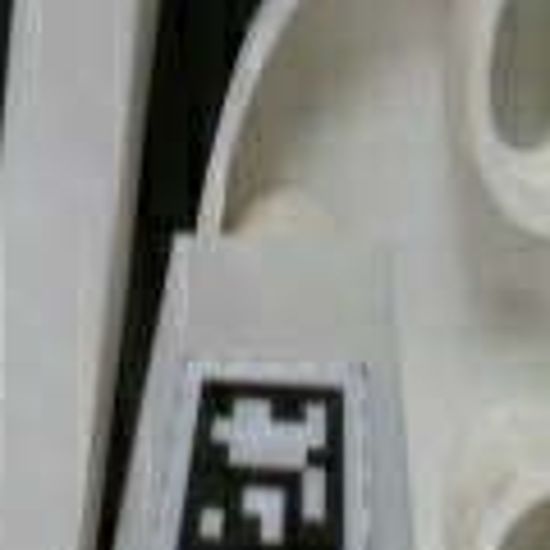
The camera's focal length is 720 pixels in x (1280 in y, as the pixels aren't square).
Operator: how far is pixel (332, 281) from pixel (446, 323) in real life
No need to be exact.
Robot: roughly 2 inches
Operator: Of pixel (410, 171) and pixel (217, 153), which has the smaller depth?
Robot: pixel (217, 153)
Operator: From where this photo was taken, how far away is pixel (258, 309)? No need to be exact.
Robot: roughly 4 inches
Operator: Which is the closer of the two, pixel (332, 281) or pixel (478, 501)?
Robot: pixel (332, 281)
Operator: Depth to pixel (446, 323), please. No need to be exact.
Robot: roughly 6 inches
